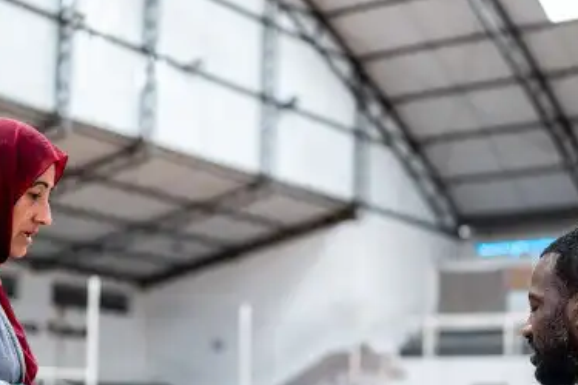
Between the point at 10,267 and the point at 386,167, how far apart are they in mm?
9152

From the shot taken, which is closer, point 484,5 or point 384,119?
point 484,5

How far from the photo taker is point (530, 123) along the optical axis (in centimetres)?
2508

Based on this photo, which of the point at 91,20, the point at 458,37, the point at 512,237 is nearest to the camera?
the point at 91,20

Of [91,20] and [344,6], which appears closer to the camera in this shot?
[91,20]

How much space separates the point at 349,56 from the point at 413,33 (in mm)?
2012

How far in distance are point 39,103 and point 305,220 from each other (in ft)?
31.3

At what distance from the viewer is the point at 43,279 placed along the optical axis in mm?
26880

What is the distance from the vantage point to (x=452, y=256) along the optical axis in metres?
29.4

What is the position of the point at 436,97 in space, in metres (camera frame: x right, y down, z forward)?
(3.33, -2.12, 25.44)

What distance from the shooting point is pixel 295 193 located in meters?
24.5

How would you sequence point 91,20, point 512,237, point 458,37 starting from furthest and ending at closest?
point 512,237, point 458,37, point 91,20

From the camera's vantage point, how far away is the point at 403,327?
27.2 meters

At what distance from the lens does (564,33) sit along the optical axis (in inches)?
890

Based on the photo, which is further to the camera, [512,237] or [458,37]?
[512,237]

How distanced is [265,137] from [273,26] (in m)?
2.38

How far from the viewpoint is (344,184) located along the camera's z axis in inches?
1014

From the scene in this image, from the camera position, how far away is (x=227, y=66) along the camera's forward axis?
2272 centimetres

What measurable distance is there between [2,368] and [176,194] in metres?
21.3

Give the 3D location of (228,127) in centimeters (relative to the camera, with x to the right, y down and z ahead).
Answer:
(-121, -131, 2259)

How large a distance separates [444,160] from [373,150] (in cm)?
198

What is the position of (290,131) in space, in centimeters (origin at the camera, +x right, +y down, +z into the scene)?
(3, -130, 2417)

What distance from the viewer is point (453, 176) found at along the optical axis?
2784 cm
